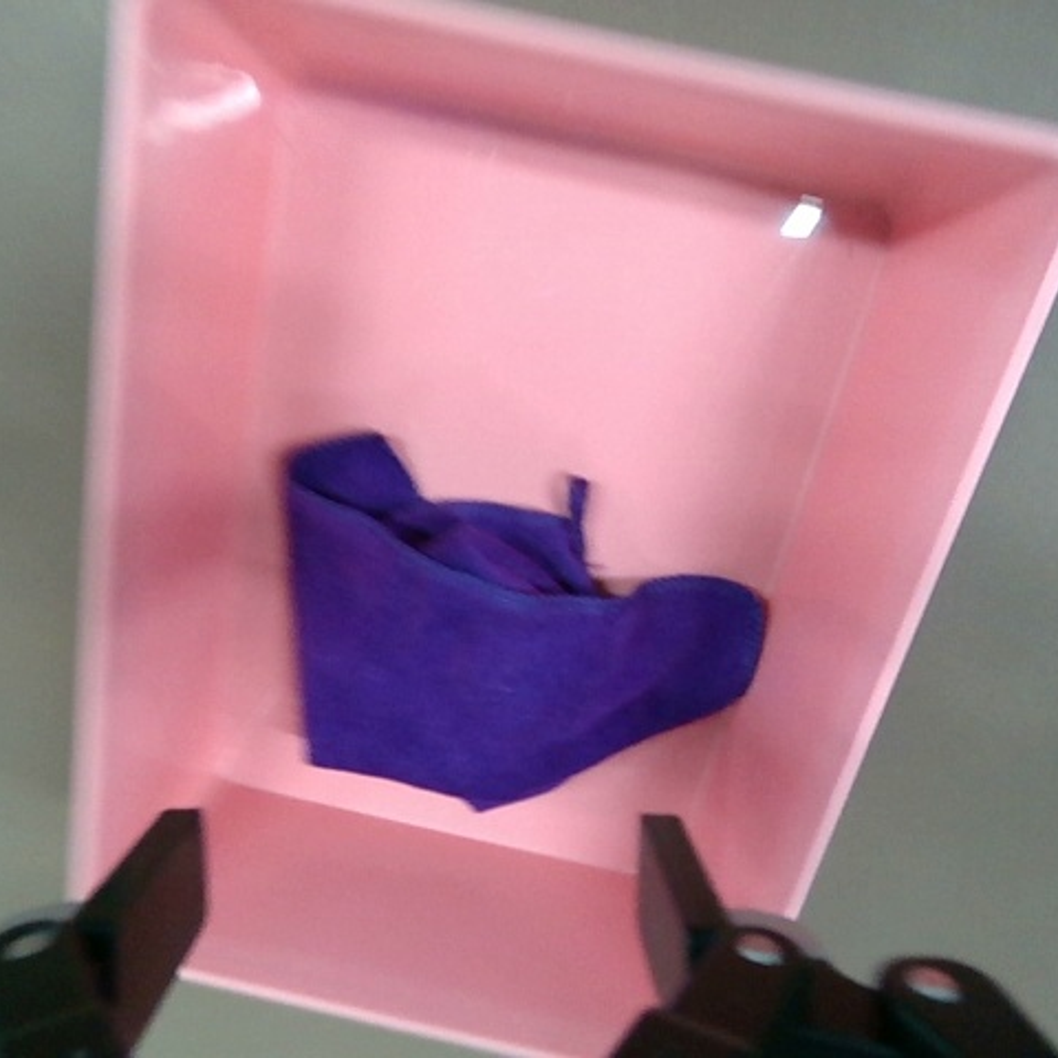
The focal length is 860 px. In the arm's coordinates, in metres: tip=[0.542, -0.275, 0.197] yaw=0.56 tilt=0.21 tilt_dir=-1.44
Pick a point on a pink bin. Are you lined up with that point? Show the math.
Pink bin: at (741, 296)
Going straight down, the gripper lands at: (488, 573)
Gap right in the picture ~ 0.090 m
Gap up in the picture ~ 0.095 m
Picture right, in the arm's axes = (cos(yaw), sin(yaw)) = (cos(0.56), sin(0.56)) = (0.847, 0.531)
Picture up, in the arm's axes = (-sin(yaw), cos(yaw)) = (-0.531, 0.847)
Move = gap right * picture right + gap up * picture up = 0.090 * (0.847, 0.531) + 0.095 * (-0.531, 0.847) = (0.026, 0.128) m
Goal = tip + move = (0.542, -0.275) + (0.026, 0.128) = (0.568, -0.147) m
Length of the move = sqrt(0.026**2 + 0.128**2) = 0.131 m
Lined up (within 0.02 m)? 0.131 >= 0.02, so no
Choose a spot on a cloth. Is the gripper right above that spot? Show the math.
Cloth: at (472, 671)
Going straight down, the gripper lands at: (488, 573)
Gap right in the picture ~ -0.006 m
Gap up in the picture ~ -0.040 m
Picture right, in the arm's axes = (cos(yaw), sin(yaw)) = (cos(0.56), sin(0.56)) = (0.847, 0.531)
Picture up, in the arm's axes = (-sin(yaw), cos(yaw)) = (-0.531, 0.847)
Move = gap right * picture right + gap up * picture up = -0.006 * (0.847, 0.531) + (-0.040) * (-0.531, 0.847) = (0.016, -0.037) m
Goal = tip + move = (0.542, -0.275) + (0.016, -0.037) = (0.558, -0.312) m
Length of the move = sqrt(0.016**2 + (-0.037)**2) = 0.040 m
Lined up (within 0.02 m)? 0.040 >= 0.02, so no
